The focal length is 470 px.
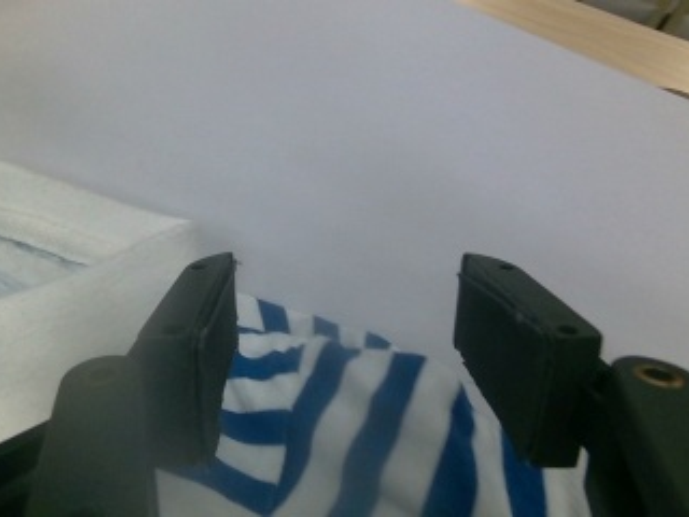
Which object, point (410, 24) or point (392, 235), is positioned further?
point (410, 24)

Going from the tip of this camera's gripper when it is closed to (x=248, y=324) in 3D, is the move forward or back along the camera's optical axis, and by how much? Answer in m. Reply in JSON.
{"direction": "forward", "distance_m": 0.058}

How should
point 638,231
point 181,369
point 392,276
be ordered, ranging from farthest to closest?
point 638,231 > point 392,276 > point 181,369

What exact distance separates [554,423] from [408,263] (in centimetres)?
11.9

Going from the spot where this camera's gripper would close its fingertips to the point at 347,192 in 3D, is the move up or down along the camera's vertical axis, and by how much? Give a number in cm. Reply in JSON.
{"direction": "up", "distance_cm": 3.8}

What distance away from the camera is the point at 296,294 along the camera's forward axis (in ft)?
0.597

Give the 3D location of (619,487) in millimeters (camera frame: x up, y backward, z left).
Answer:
(-31, -67, -37)

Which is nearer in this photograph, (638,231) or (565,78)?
(638,231)

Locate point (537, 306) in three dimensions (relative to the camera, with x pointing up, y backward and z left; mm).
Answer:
(-8, -83, -33)

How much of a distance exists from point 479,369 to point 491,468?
6.6 centimetres

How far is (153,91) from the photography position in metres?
0.244

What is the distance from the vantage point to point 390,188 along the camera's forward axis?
0.711ft

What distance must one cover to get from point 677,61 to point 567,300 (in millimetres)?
236

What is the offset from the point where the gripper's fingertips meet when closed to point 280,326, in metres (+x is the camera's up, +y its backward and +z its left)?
(-0.017, -0.060, 0.023)

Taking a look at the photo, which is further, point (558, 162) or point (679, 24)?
point (679, 24)

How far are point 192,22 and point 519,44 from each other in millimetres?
200

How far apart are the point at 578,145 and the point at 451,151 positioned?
64mm

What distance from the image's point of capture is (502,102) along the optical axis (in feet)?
0.840

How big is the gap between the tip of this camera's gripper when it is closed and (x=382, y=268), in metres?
0.081

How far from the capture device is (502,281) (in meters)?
0.094

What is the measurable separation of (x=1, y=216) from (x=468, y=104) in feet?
0.729

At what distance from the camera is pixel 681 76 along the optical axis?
31.4 cm

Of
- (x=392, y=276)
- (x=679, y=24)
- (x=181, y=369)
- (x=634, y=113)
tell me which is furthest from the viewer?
(x=679, y=24)

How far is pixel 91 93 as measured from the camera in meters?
0.240

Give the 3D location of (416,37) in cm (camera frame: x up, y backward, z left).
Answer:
(13.4, -28.6, -4.3)

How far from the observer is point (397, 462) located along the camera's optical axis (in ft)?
0.494

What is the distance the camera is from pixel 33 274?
0.516ft
